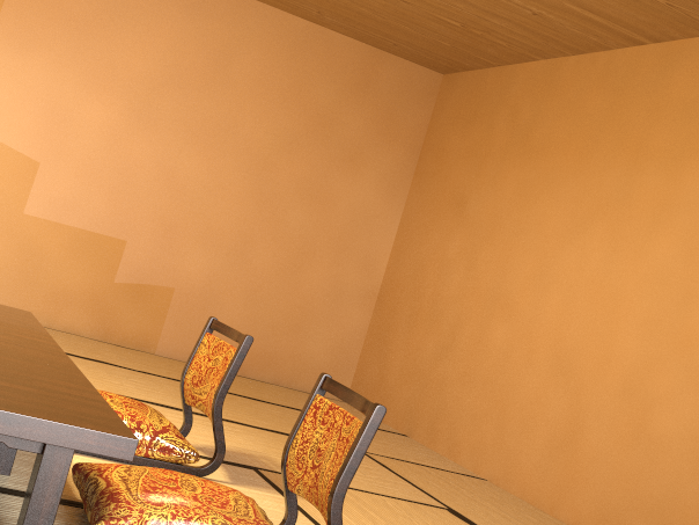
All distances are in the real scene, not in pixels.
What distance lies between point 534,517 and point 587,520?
0.25 m

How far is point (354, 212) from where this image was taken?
743cm

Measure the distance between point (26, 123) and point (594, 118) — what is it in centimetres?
346

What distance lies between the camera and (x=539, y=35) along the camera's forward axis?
5.99 m

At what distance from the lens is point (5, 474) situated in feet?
9.57

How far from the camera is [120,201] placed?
265 inches

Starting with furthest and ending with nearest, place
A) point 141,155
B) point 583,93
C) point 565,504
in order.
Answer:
point 141,155, point 583,93, point 565,504

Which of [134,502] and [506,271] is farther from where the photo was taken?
[506,271]

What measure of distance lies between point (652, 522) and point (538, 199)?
212 cm

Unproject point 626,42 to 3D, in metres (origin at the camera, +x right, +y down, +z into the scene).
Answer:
(1.48, -1.18, 5.68)

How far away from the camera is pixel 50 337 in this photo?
3.45m

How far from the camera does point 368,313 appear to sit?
7.56 m

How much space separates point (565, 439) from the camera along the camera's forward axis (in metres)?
5.30

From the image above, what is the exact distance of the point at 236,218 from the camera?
7.07 metres

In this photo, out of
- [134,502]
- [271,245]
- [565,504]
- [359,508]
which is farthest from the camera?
[271,245]

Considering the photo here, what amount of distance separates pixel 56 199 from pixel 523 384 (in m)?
3.16

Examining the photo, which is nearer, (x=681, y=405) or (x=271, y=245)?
(x=681, y=405)

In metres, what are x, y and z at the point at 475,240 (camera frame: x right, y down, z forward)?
(0.79, -0.14, 6.60)

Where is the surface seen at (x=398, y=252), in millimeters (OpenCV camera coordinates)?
(351, -74, 7468)

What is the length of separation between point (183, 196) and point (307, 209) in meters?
0.91

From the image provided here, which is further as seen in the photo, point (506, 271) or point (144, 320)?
point (144, 320)

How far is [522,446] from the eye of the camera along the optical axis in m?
5.59

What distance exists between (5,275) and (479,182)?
10.2 ft
